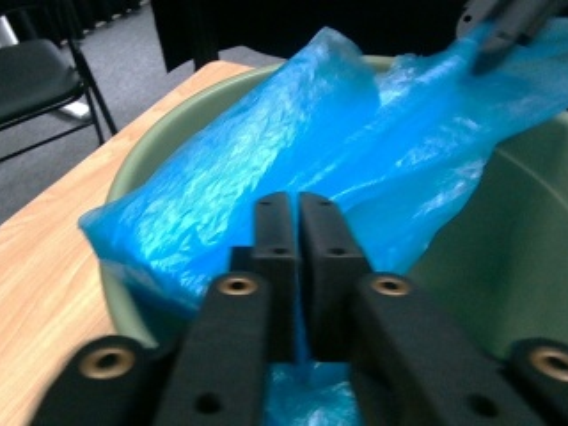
Between pixel <82, 210> and the bin wall located at <552, 205>, which is further from where the shot was taken? -> pixel <82, 210>
Compute the depth of pixel <137, 93> in camera coordinates. Measure in centimeters. A rough figure will do. -> about 173 cm
Relative to the camera, is pixel <105, 315> farther off than pixel <492, 244>? (Y/N) -> Y
What's the z-distance of pixel <336, 112> from the camera, in centimeters? A rough figure will do. -> about 15 cm
Pixel <315, 103> — depth, in centimeters? A rough figure will do. -> about 15 cm
